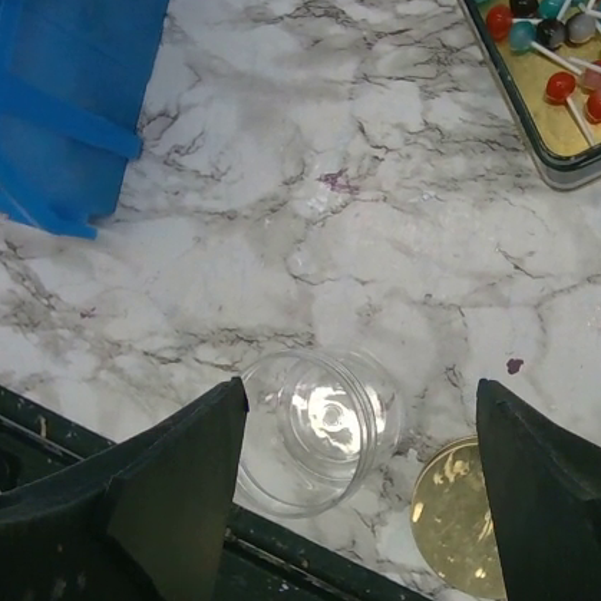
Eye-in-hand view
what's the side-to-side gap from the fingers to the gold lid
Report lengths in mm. 44mm right
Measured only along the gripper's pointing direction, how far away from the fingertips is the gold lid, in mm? 35mm
